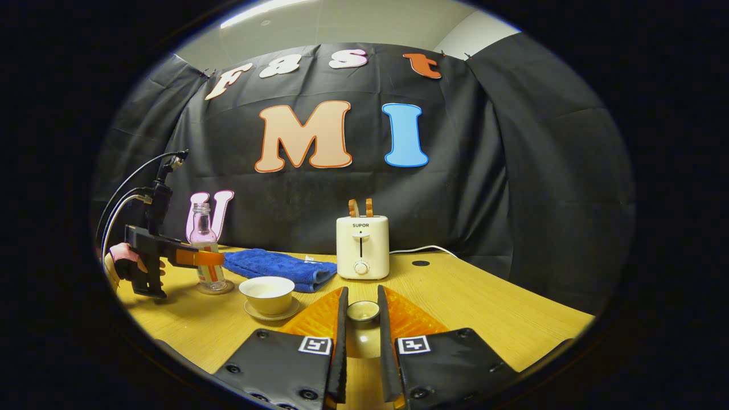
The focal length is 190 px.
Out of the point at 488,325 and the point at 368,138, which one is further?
the point at 368,138

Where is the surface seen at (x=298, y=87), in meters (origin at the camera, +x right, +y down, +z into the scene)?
(-0.324, -0.676, 0.659)

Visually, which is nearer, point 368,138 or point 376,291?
point 376,291

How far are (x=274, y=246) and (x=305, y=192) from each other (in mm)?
310

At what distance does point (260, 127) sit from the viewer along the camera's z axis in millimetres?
646

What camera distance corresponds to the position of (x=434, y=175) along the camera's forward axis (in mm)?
664

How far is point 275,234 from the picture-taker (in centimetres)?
71.7

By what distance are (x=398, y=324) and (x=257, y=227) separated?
79.5 cm

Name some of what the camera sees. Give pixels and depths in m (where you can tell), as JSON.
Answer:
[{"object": "teacup lid", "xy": [363, 311], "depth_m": 0.113}, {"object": "open teacup", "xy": [266, 294]}]

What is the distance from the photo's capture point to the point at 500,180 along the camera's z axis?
1.896 feet

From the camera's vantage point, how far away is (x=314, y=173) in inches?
26.87

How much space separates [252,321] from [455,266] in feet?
1.779

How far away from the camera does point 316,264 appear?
18.33 inches

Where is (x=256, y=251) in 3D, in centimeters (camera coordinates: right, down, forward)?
(-38.0, 16.3, 54.0)

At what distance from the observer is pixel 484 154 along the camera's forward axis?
23.86 inches

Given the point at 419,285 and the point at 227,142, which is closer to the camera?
the point at 419,285

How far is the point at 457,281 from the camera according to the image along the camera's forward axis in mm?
374

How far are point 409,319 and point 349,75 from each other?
1.032 meters
